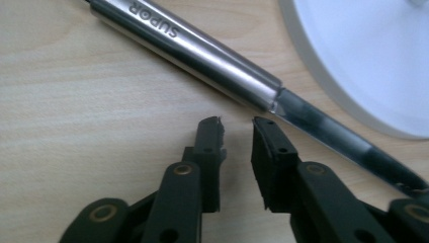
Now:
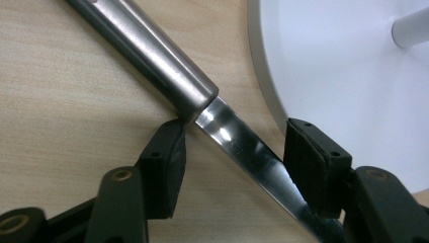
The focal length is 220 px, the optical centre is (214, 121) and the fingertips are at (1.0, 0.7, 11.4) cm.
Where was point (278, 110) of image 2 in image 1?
[331, 85]
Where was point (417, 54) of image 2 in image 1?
out of view
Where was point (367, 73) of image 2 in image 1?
[393, 35]
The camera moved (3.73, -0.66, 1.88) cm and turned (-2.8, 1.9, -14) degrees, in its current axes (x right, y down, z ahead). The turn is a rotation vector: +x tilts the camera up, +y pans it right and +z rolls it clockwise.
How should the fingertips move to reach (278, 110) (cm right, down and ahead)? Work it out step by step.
Match in image 1: (331, 85)
Lens distortion: small
With the camera's turn undone = (331, 85) rotated by (2.8, -1.9, 14) degrees = (329, 103)
Parallax in x = 329 - 278 = 51 px
Pixels from centre = 329 - 214 = 115 px
Depth = (focal length * move right - pixels from centre * move ahead) / parallax = (220 * 3.73 - 115 * 1.88) / 51 = (820.6 - 216.2) / 51 = 604.4 / 51 = 11.9 cm
Right of the camera = (x - centre x) * depth / focal length = (278 - 214) * 11.9 / 220 = 3.5 cm
Down from the camera = (y - centre y) * depth / focal length = (110 - 121) * 11.9 / 220 = -0.6 cm
Offset = (right, down, depth) - fingertips = (3.5, -0.6, 11.9) - (1.0, 0.7, 11.4) = (2.5, -1.3, 0.5) cm
Would closing now pinch that exact spot? maybe
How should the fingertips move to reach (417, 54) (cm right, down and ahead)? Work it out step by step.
Match in image 1: out of view, so can't triangulate
Depth ≈ 14.8 cm
Right of the camera = (x - centre x) * depth / focal length = (417 - 214) * 14.8 / 220 = 13.7 cm
Down from the camera = (y - centre y) * depth / focal length = (54 - 121) * 14.8 / 220 = -4.5 cm
Offset = (right, down, depth) - fingertips = (13.7, -4.5, 14.8) - (1.0, 0.7, 11.4) = (12.7, -5.2, 3.4) cm
Would closing now pinch that exact spot? no
